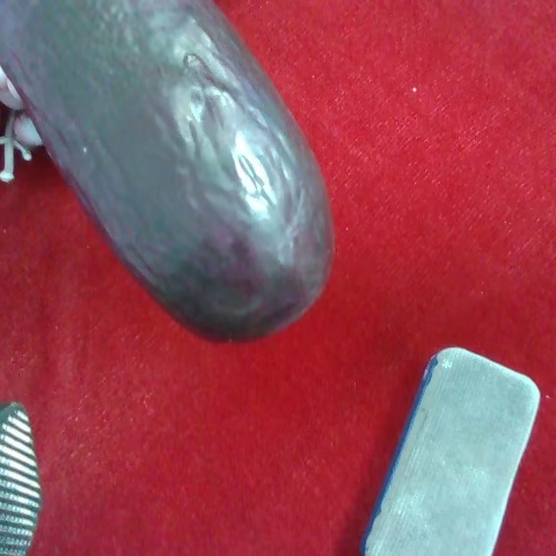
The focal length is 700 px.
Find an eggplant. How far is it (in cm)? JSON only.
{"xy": [177, 144], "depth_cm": 12.0}
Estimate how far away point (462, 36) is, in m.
0.44
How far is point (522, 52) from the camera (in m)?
0.45
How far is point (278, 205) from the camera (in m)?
0.12
